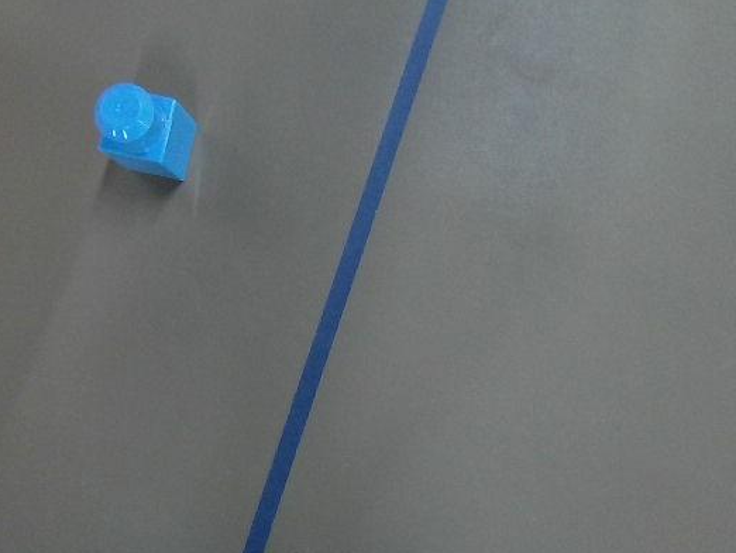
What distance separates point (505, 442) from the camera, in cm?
about 32.8 cm
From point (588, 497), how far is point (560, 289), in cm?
about 10.4 cm
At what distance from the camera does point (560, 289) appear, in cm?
about 33.5 cm
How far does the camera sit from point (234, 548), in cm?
about 32.2 cm
